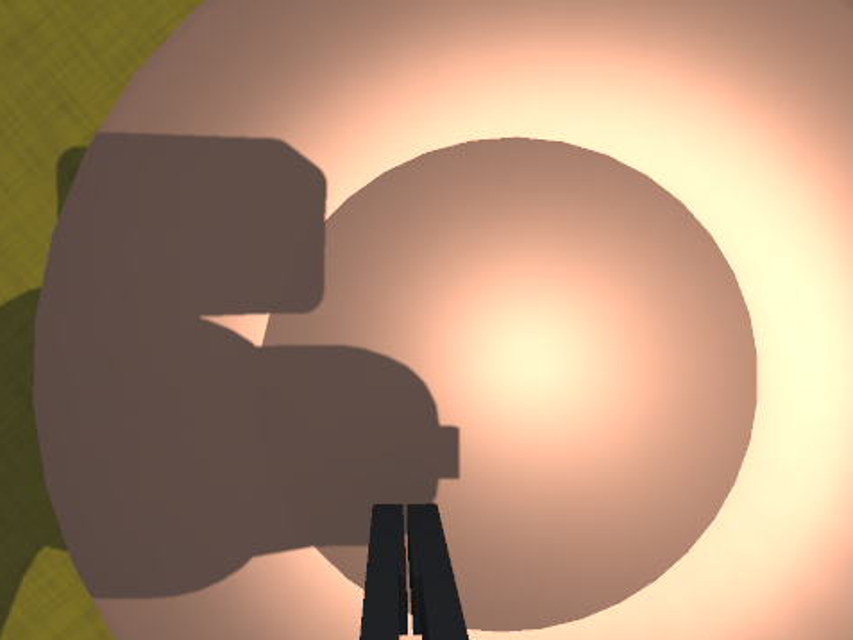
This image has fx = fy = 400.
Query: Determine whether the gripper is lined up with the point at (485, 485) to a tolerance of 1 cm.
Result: no
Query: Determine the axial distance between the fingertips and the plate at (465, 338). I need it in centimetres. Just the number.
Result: 1.8
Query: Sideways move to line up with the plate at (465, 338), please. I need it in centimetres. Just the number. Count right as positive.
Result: 1.9
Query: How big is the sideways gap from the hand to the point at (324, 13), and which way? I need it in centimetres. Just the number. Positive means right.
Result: -2.1
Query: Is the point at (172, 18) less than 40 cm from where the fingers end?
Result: yes
